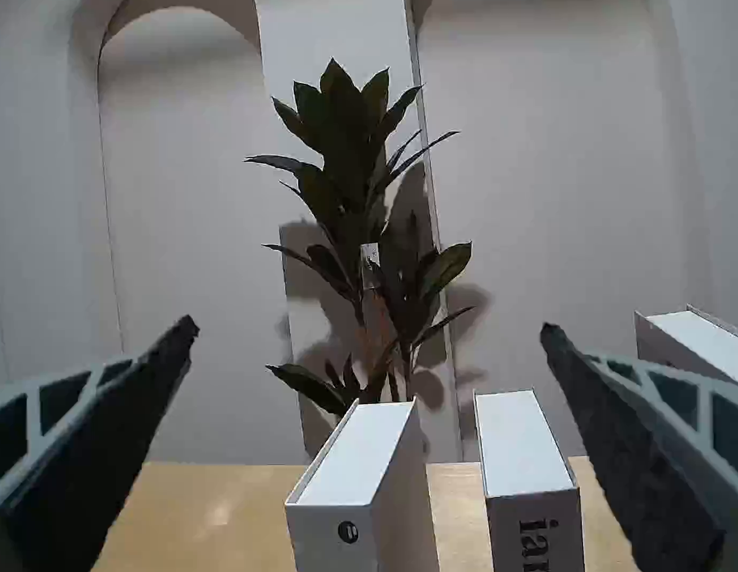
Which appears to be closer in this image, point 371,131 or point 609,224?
point 371,131

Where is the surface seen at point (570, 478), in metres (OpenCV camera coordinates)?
(0.102, 0.099, 0.264)

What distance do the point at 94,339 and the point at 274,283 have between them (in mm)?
717

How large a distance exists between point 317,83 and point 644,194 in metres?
1.12

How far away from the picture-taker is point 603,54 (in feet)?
5.12

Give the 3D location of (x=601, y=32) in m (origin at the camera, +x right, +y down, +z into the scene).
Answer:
(0.771, -0.820, 1.551)

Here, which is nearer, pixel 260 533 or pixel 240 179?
pixel 260 533

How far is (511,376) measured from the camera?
178.4 cm

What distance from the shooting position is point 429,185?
64.30 inches

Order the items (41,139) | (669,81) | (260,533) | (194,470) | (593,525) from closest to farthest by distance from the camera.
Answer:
(593,525)
(260,533)
(194,470)
(669,81)
(41,139)

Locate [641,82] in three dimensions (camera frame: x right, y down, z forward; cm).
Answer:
(89.4, -64.4, 154.9)

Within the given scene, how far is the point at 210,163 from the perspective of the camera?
188.5cm

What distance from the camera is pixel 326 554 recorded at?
0.28 meters

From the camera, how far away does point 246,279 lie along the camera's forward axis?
1.91 metres

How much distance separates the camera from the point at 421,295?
1546mm

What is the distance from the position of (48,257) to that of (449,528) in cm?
184.6

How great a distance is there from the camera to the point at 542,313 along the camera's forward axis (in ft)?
5.68

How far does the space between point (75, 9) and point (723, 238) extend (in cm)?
233.5

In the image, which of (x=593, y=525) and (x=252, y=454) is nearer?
(x=593, y=525)

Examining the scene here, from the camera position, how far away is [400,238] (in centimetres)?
157.4

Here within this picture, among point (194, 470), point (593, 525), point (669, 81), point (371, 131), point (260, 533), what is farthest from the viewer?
point (669, 81)

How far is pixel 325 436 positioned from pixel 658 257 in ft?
4.05

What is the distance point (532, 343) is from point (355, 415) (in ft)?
4.82
